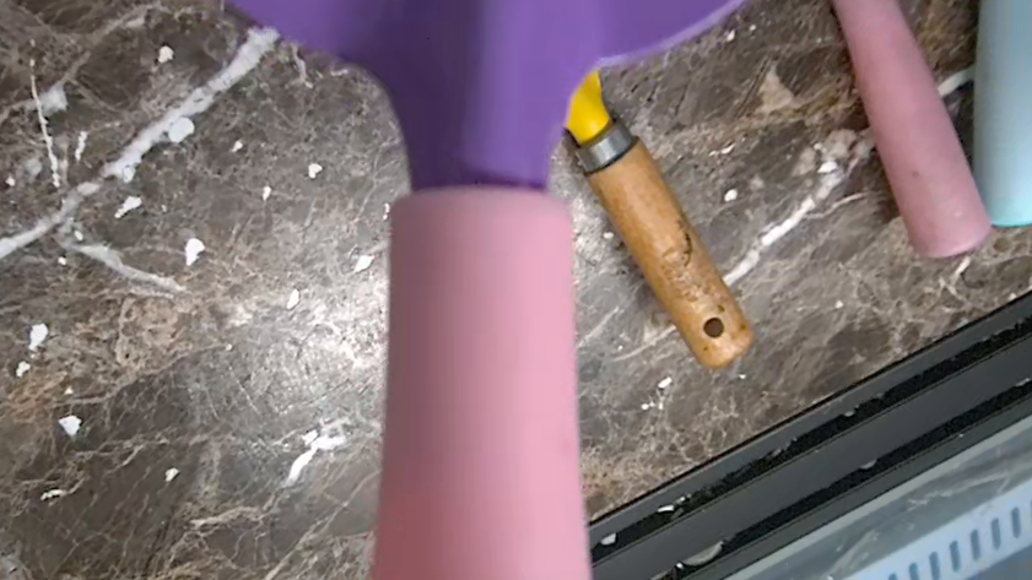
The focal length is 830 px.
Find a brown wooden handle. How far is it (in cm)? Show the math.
Pixel: (649, 220)
Edges: (614, 161), (735, 359)
Span in the image = sqrt((735 - 614)^2 + (359 - 161)^2) = 232 px
Physical span: about 7.7 cm
Depth = focal length * physical span / span in the image = 830 * 7.7 / 232 = 27.5 cm
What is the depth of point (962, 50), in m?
0.304
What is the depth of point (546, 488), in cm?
7.0
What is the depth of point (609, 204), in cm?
27.3
